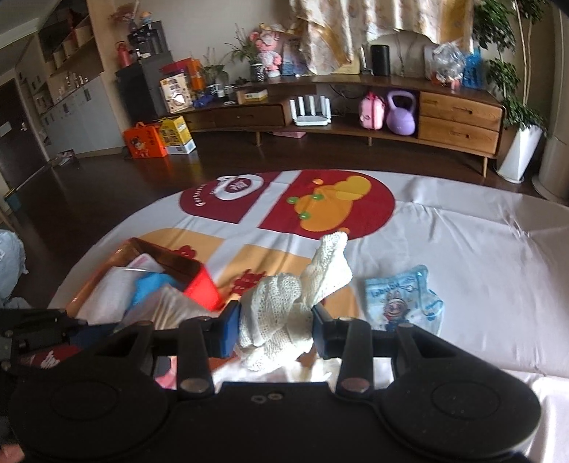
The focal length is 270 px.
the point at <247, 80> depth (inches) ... 71.8
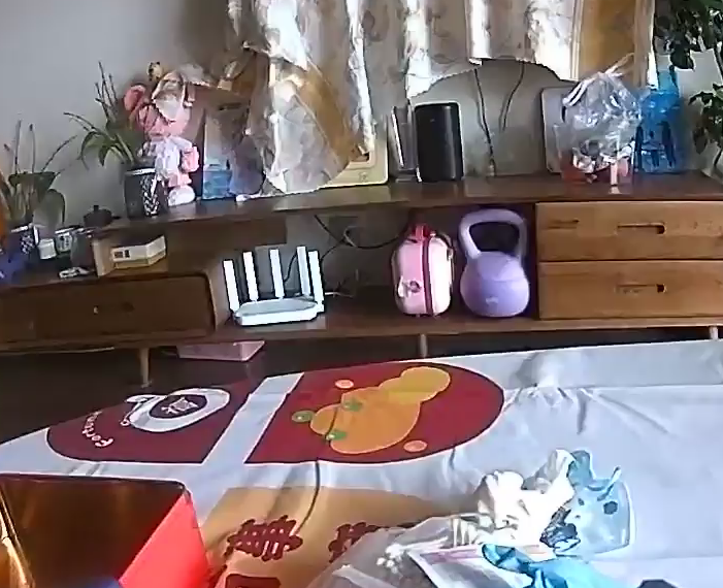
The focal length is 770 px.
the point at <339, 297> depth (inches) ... 85.4
